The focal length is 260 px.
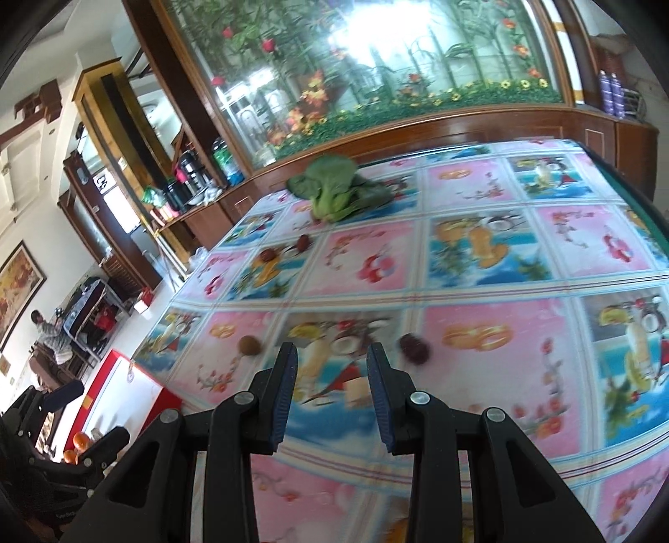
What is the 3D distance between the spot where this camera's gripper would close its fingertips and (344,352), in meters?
0.085

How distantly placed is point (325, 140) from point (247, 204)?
598 millimetres

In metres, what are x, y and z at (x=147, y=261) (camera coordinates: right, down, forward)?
(-2.581, -0.295, 2.936)

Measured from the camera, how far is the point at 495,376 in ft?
0.459

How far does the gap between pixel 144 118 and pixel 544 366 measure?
2.614m

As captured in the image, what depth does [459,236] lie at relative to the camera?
0.838 feet

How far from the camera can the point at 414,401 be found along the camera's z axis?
75mm

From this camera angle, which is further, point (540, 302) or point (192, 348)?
point (192, 348)

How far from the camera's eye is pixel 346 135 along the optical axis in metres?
1.088

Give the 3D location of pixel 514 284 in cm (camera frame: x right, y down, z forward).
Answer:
(15.7, 0.2, 18.2)

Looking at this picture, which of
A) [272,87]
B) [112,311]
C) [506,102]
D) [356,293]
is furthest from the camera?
[112,311]

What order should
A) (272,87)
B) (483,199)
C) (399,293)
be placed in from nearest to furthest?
(399,293), (483,199), (272,87)

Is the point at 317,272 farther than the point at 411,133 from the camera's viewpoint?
No

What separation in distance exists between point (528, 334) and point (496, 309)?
3.6 cm

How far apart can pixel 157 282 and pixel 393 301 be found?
3.758 metres

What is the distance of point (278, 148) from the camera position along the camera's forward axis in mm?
1246

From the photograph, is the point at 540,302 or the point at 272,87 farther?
the point at 272,87

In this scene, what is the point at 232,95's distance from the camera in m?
1.074

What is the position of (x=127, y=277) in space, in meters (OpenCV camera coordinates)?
(-2.991, -0.082, 2.914)

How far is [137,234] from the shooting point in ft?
10.781

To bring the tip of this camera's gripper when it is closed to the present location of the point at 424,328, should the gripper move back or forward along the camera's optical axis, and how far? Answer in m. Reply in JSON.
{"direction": "forward", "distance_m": 0.065}

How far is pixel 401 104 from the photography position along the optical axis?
939 millimetres

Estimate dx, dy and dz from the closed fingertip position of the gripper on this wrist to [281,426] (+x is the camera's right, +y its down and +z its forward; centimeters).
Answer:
(-1.7, 1.0, -5.6)

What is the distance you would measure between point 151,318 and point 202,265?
2.573m

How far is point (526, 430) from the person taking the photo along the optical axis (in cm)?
10.3

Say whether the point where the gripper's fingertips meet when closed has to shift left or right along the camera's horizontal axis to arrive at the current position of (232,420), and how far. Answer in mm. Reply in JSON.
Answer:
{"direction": "left", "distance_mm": 30}

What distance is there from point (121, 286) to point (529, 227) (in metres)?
4.551
